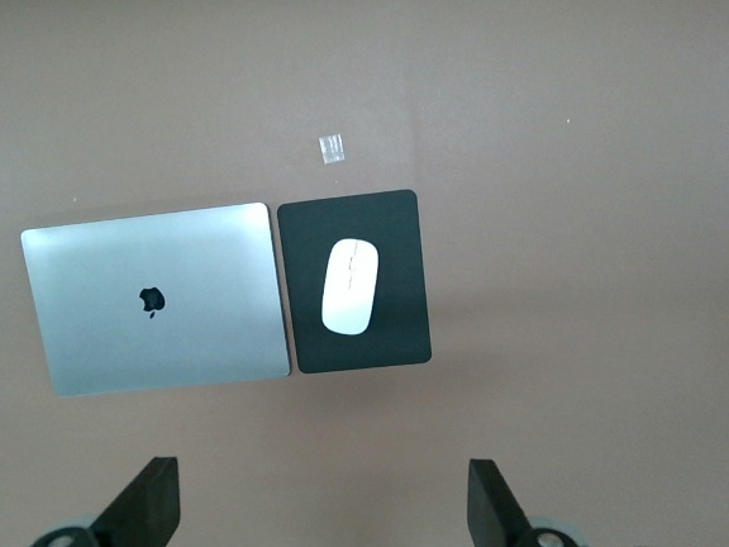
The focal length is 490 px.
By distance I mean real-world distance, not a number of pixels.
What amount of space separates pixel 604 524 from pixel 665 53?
0.564 meters

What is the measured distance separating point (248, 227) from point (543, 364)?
38.7 cm

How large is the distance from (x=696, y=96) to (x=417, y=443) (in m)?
0.508

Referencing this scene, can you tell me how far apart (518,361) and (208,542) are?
471 mm

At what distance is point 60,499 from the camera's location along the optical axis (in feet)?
2.085

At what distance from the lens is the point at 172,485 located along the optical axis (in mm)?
145

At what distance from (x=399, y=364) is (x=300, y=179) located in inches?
9.81

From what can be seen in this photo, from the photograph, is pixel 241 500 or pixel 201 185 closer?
pixel 201 185

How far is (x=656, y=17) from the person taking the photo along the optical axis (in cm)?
53.3

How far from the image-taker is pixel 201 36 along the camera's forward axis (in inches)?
21.60

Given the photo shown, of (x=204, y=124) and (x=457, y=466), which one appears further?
(x=457, y=466)

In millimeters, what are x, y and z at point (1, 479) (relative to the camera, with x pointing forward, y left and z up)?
(634, 485, -275)

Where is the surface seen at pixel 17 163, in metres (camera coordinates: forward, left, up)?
(0.575, 0.414, 0.130)

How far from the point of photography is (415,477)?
24.25 inches

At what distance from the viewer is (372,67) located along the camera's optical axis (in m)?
0.548

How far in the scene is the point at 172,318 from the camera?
588mm

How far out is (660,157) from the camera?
553 millimetres

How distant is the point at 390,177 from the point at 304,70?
0.502 ft

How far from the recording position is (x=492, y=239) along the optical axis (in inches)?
22.51

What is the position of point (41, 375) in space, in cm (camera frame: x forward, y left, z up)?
(61.1, 41.4, -13.0)

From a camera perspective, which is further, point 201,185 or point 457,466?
point 457,466
